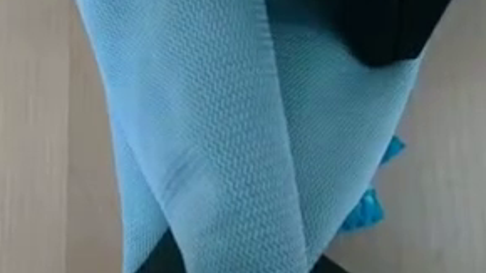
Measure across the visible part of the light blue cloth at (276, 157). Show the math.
True span: about 5.1 cm
Endpoints: (119, 186), (391, 136)
Apparent span = sqrt((391 - 119)^2 + (186 - 136)^2) = 277 px
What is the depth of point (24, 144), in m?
0.110
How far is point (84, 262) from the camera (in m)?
0.106
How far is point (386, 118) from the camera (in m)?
0.097
